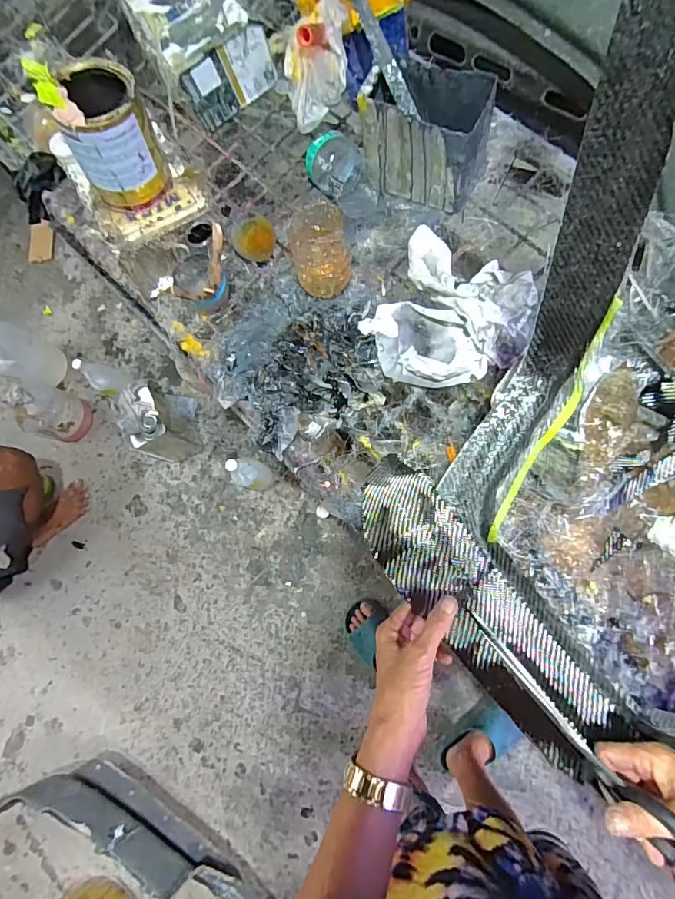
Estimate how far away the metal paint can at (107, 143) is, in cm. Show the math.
Edges: (79, 60), (138, 208)
Physical span ~ 20.0 cm
Span in the image = sqrt((138 - 79)**2 + (208 - 60)**2) = 159 px
Focal length ~ 460 px
Depth = focal length * physical span / span in the image = 460 * 20.0 / 159 = 57.9 cm
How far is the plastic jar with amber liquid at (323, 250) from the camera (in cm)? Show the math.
Edges: (309, 204), (332, 298)
Physical span ~ 13.4 cm
Span in the image = sqrt((332 - 309)**2 + (298 - 204)**2) = 97 px
Depth = focal length * physical span / span in the image = 460 * 13.4 / 97 = 63.5 cm
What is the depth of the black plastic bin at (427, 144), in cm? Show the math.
Edges: (435, 65), (405, 203)
Physical span ~ 19.8 cm
Span in the image = sqrt((435 - 405)**2 + (203 - 65)**2) = 141 px
Depth = focal length * physical span / span in the image = 460 * 19.8 / 141 = 64.6 cm
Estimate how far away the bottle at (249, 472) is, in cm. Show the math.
Edges: (224, 465), (274, 480)
Physical span ~ 14.4 cm
Span in the image = sqrt((274 - 224)**2 + (480 - 465)**2) = 52 px
Depth = focal length * physical span / span in the image = 460 * 14.4 / 52 = 127.4 cm
